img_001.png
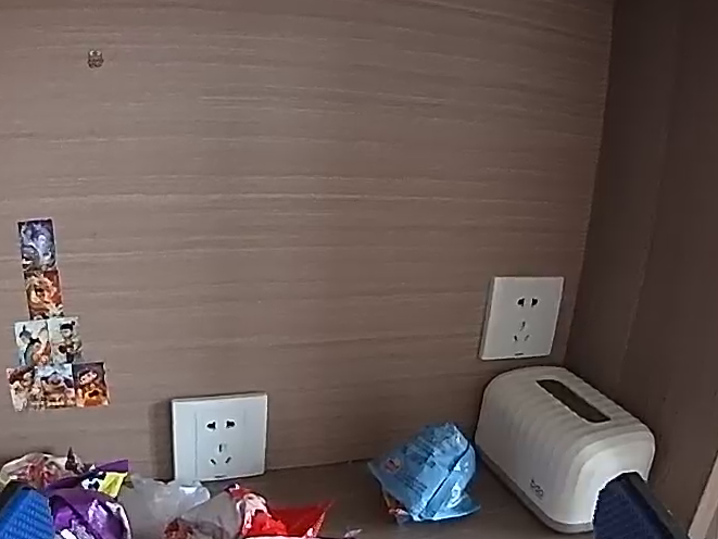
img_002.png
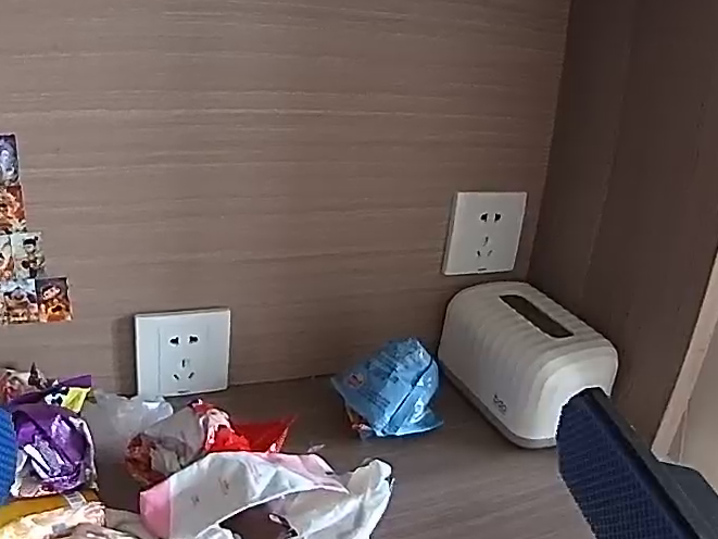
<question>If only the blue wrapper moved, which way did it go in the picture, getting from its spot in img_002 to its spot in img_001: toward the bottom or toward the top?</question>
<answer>toward the bottom</answer>
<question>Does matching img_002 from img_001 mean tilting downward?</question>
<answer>yes</answer>
